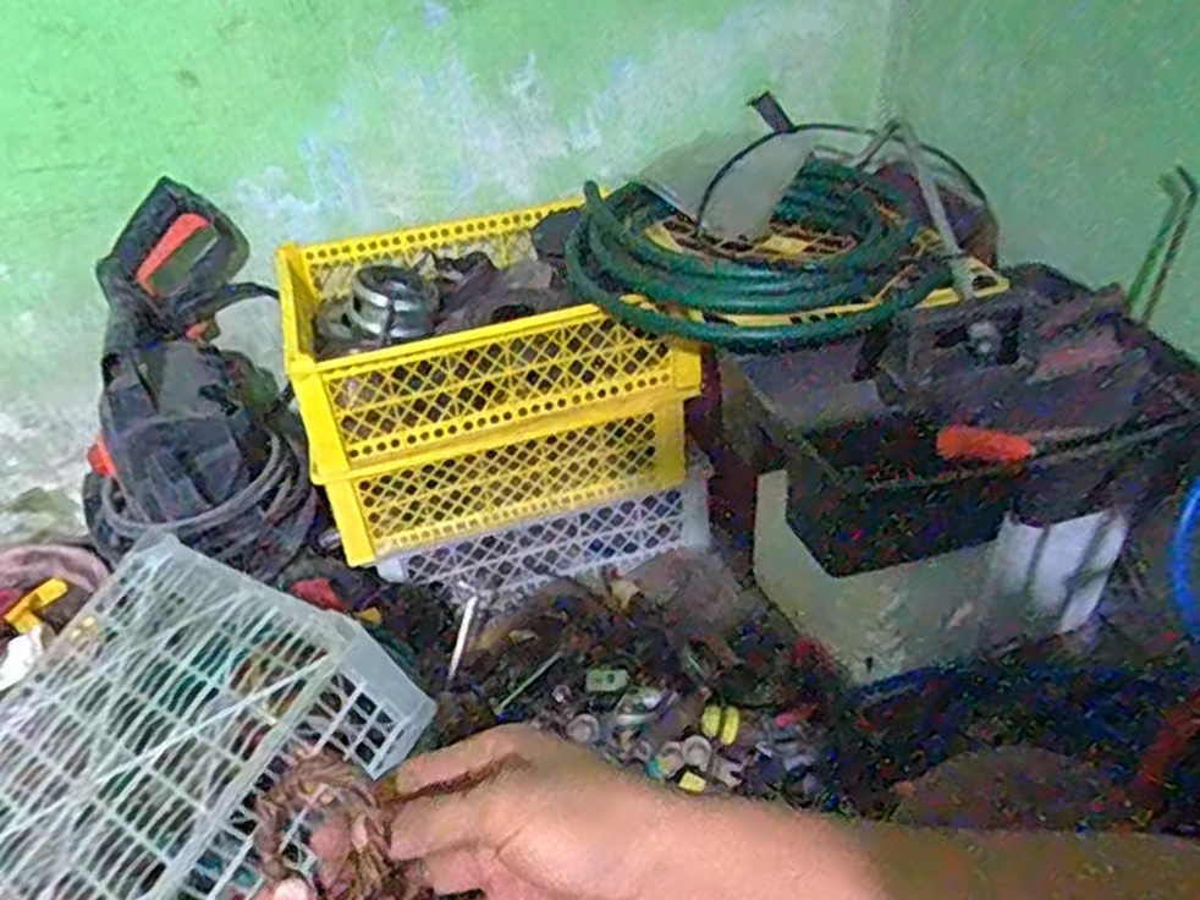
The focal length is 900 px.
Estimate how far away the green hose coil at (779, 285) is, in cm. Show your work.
Edges: (577, 295), (938, 259)
Actual size ≈ 40.6 cm
Size in pixels = √((938 - 577)² + (295 - 259)²) = 363 px
Depth = focal length · actual size / size in pixels = 900 · 40.6 / 363 = 100.7 cm
